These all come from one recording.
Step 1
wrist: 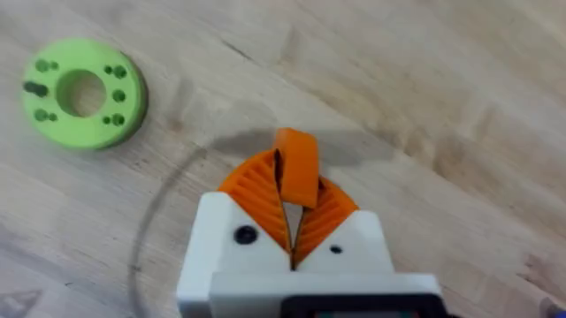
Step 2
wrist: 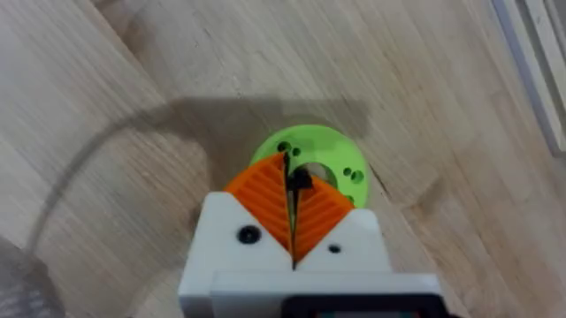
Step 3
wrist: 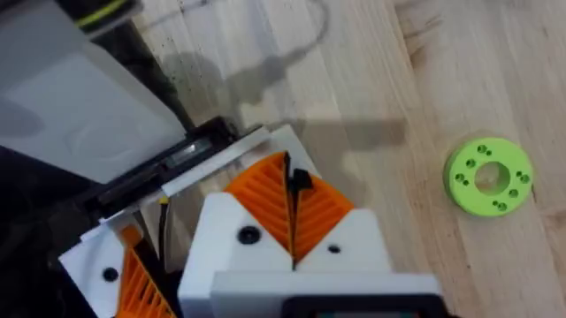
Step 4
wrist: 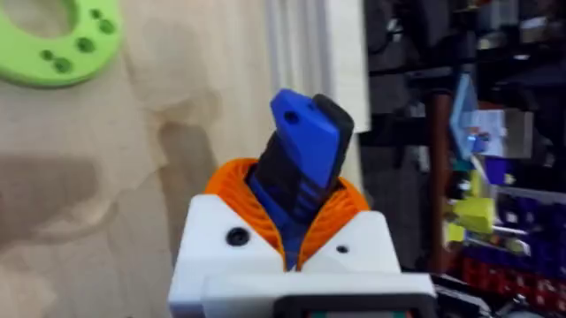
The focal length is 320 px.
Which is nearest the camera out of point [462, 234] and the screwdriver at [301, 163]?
screwdriver at [301, 163]
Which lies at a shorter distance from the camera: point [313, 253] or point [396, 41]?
point [313, 253]
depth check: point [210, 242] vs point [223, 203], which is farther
point [223, 203]
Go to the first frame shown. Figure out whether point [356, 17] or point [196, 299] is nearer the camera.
point [196, 299]
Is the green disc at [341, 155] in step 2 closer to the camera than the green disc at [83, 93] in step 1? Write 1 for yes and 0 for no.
1
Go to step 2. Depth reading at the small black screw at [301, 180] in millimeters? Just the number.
180
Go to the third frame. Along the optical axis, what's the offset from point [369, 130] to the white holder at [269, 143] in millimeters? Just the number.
-167
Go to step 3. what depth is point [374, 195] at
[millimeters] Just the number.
379
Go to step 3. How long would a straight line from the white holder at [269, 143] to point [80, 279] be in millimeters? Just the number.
154
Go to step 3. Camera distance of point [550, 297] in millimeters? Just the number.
379
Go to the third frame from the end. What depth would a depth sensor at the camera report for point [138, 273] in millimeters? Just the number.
220
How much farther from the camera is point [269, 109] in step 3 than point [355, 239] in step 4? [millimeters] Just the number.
229
